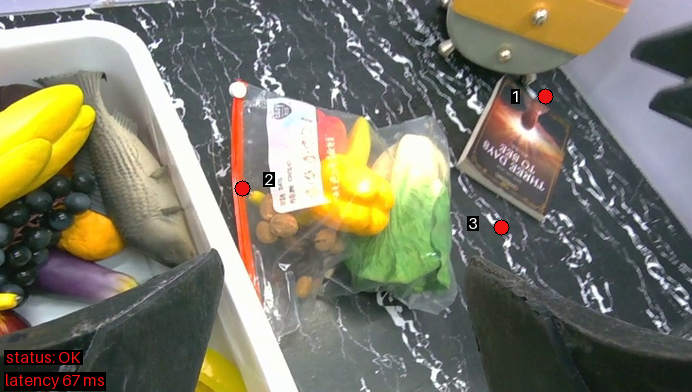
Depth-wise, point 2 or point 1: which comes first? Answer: point 2
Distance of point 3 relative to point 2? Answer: about 34.9 centimetres
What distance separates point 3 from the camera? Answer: about 54.9 centimetres
